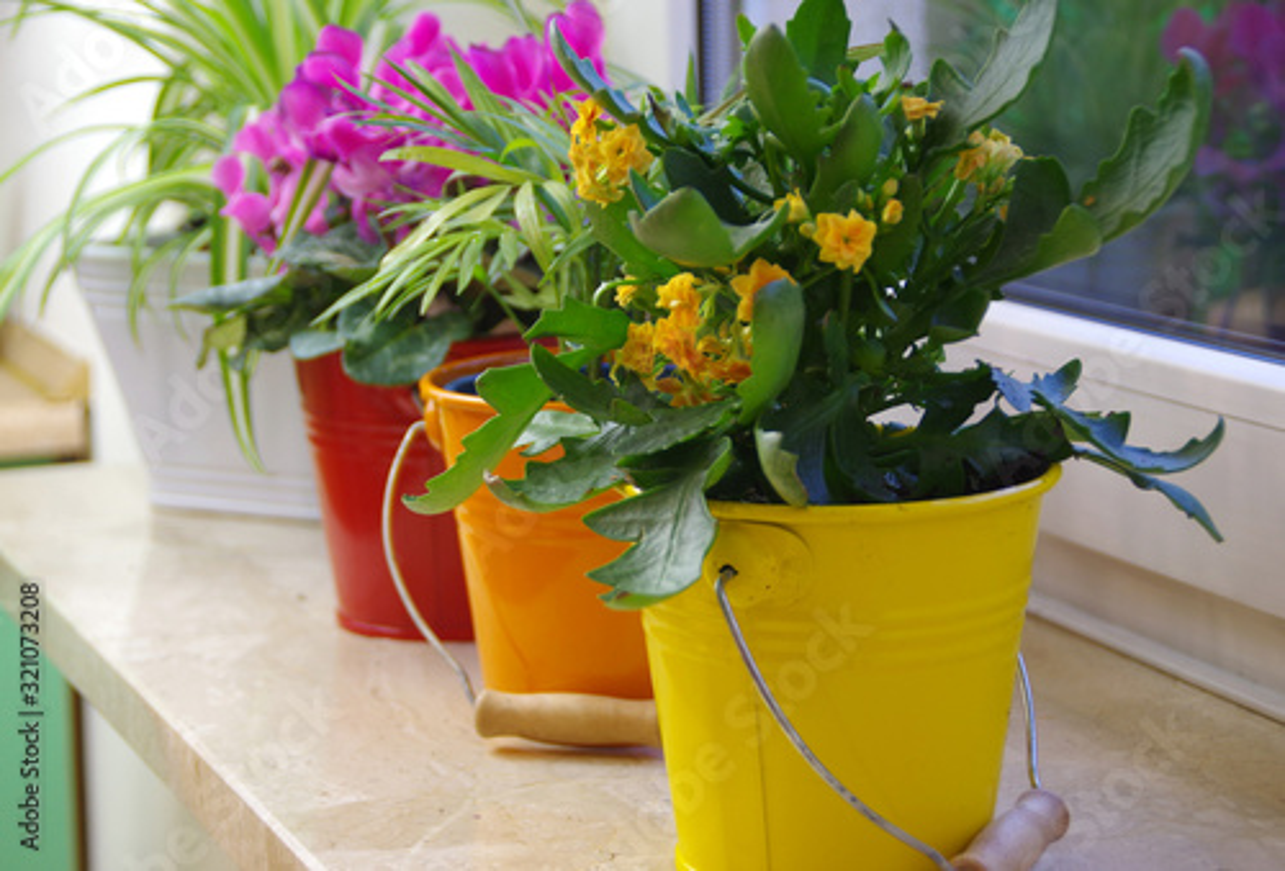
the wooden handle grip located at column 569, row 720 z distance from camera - 834 millimetres
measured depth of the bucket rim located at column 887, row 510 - 668 millimetres
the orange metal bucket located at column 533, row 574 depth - 842 millimetres
